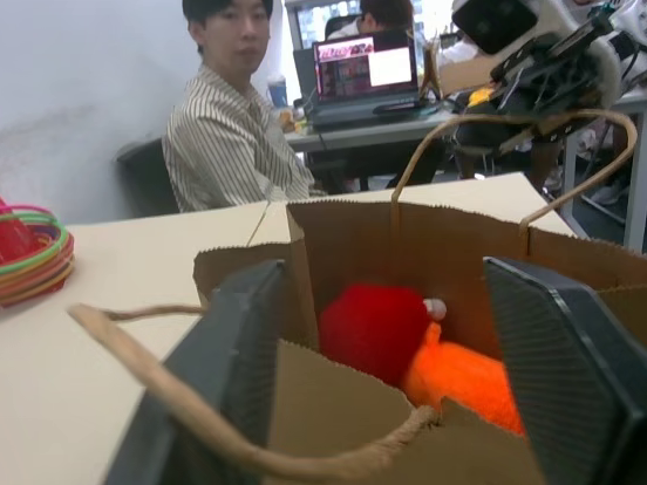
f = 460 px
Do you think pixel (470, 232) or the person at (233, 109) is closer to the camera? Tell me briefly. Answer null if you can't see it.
Pixel (470, 232), by the look of it.

